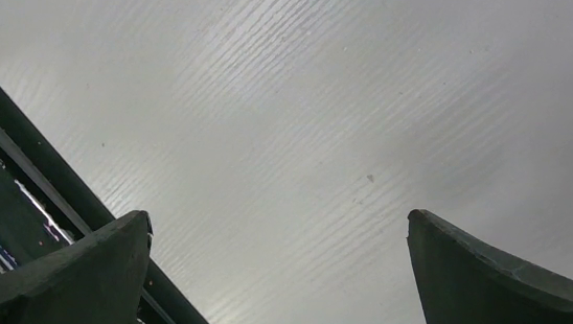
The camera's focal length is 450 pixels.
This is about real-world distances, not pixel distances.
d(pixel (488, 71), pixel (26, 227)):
315 millimetres.
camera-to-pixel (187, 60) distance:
248 millimetres.
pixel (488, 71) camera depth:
204 millimetres.
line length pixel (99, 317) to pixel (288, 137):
152 millimetres.
